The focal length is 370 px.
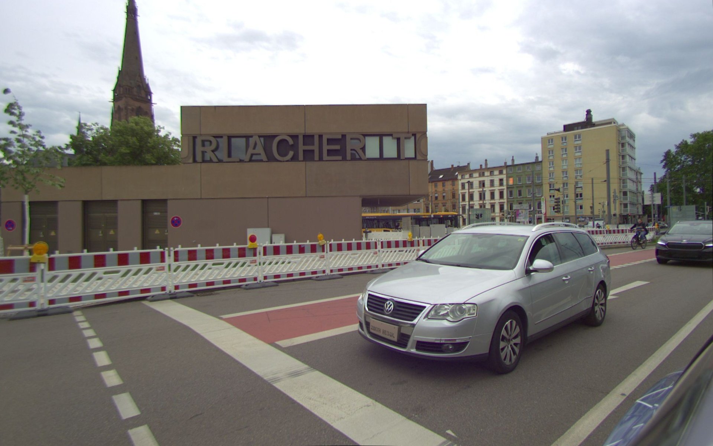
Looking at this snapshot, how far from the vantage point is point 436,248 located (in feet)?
17.6

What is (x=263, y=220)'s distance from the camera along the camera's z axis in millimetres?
19058

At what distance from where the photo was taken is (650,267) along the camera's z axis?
488 inches

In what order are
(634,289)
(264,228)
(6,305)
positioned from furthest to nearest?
(264,228), (634,289), (6,305)

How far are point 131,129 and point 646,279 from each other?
6947cm

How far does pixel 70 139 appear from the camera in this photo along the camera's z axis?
62.0 meters

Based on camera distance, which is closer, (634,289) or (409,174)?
(634,289)

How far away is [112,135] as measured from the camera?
6067cm

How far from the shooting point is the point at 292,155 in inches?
757

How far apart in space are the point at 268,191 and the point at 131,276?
349 inches

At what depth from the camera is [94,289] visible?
29.3ft

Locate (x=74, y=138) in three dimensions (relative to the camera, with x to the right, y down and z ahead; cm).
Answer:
(-4612, -1281, 6139)

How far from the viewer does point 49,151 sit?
12059 mm

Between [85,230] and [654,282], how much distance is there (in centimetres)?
2362

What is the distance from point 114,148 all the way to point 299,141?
6585 cm

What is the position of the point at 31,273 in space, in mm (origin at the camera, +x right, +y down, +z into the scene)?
(-5814, 957, 6687)

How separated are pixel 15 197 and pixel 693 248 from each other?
29.7 meters

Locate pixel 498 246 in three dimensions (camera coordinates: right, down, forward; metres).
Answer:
(2.59, 0.47, 6.48)

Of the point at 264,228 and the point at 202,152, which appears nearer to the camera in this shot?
the point at 264,228

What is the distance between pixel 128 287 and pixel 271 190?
417 inches

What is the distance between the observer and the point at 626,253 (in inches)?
697

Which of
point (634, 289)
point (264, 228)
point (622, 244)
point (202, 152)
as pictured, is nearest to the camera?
point (634, 289)

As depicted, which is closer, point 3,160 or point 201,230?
point 3,160
